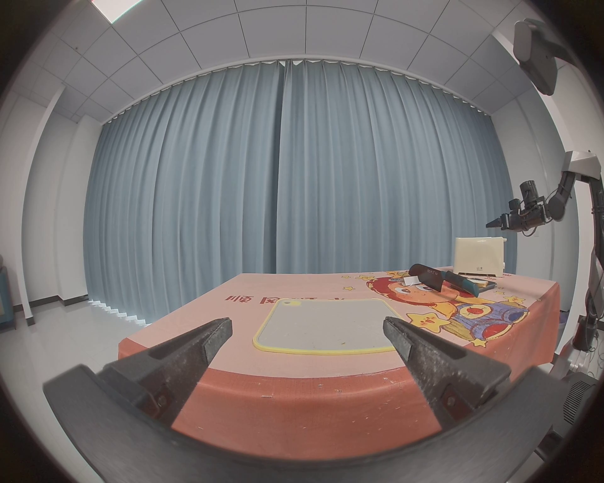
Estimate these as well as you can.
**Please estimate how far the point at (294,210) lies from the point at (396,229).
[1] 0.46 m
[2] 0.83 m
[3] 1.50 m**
[2] 0.83 m

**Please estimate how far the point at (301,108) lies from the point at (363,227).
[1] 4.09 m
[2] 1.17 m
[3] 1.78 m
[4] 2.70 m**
[2] 1.17 m

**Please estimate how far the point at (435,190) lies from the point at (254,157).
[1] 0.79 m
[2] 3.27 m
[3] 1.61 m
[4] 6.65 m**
[3] 1.61 m

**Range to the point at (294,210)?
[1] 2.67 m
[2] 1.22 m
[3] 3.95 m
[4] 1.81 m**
[2] 1.22 m

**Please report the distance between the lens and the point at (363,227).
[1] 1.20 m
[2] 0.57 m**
[1] 1.20 m

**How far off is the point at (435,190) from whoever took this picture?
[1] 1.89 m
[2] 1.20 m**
[2] 1.20 m

